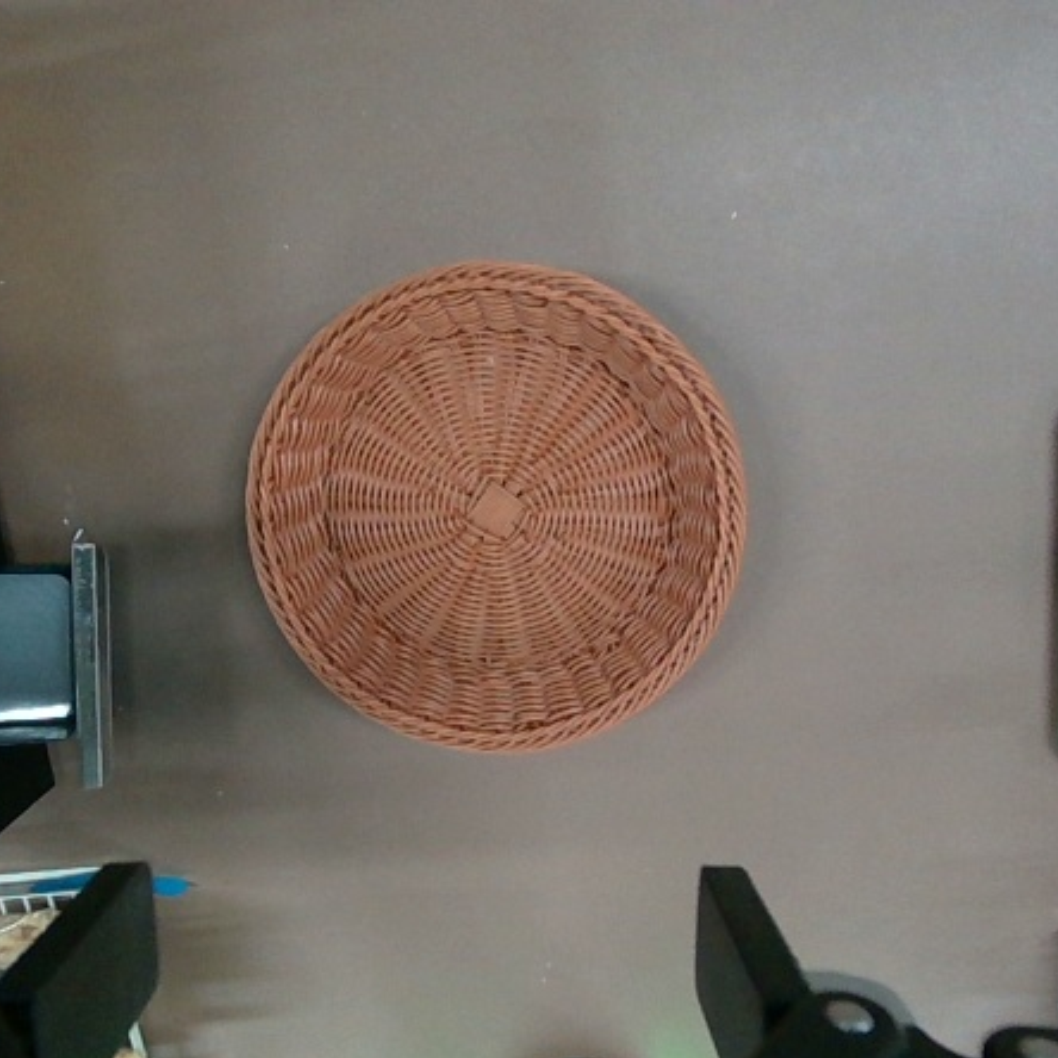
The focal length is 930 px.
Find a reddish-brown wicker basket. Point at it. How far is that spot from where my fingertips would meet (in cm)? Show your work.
Where the fingertips would meet: at (433, 880), depth ≈ 16.3 cm
Reddish-brown wicker basket: at (499, 477), depth ≈ 57.3 cm
Forward = object depth - fingertip depth = 57.3 - 16.3 = 41.0 cm
Right of the fingertips ≈ 1.0 cm
Down from the fingertips ≈ -11.8 cm
Straight-line distance = √(forward² + right² + down²) = √(41.0² + 1.0² + (-11.8)²) = 42.7 cm
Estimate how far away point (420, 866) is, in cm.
67.5
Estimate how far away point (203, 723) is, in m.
0.652
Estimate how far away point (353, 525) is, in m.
0.589
